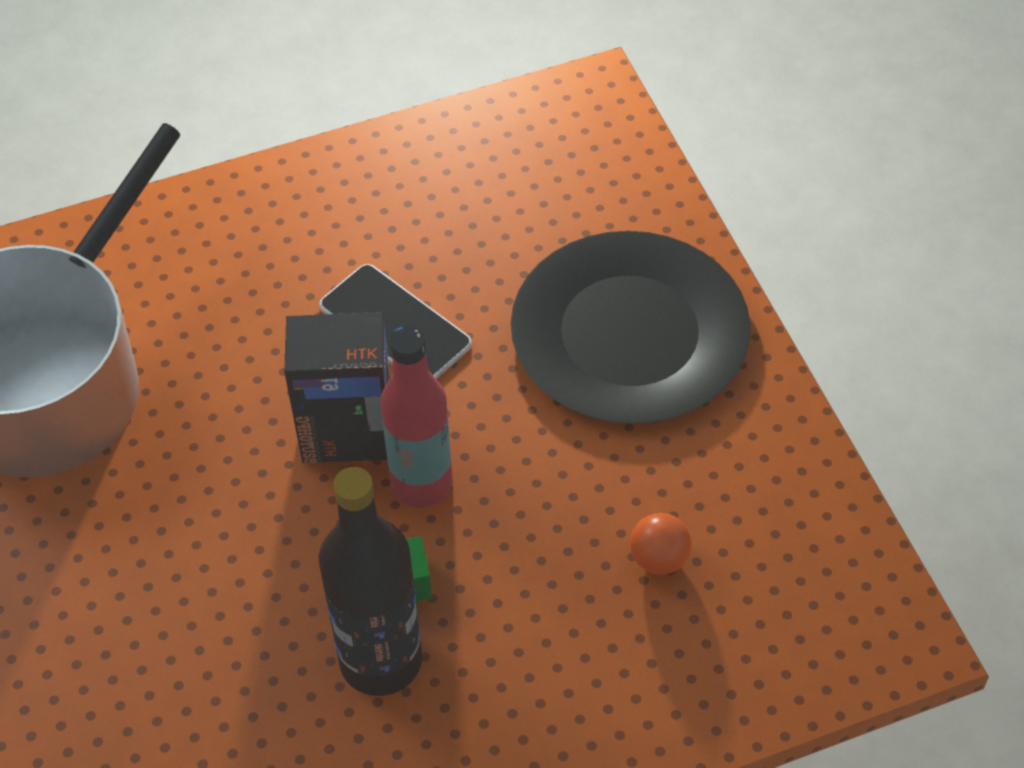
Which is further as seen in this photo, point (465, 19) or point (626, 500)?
point (465, 19)

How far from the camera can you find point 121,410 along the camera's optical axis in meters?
1.827

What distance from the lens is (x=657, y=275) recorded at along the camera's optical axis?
6.367 feet

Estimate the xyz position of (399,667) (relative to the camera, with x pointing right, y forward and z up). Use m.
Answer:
(-0.099, 1.646, -0.250)

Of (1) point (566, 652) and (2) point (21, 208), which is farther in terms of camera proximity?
(2) point (21, 208)

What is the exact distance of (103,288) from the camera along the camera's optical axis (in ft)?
6.018

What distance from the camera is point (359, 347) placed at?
1708mm

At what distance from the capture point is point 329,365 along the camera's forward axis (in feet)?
5.566

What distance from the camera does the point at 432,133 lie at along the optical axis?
2066mm

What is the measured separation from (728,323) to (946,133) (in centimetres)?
116.2

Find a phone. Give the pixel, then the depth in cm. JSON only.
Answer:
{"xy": [397, 313], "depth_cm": 191.4}

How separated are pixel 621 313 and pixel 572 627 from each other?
36.1 cm

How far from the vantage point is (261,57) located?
302.8cm

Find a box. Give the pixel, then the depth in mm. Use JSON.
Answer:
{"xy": [337, 385], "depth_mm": 1715}

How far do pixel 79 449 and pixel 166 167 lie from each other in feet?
3.831

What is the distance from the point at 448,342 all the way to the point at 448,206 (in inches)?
7.36

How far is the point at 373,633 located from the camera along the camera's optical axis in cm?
157.9

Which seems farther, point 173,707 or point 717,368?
point 717,368

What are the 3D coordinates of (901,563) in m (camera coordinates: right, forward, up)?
(0.364, 1.749, -0.168)
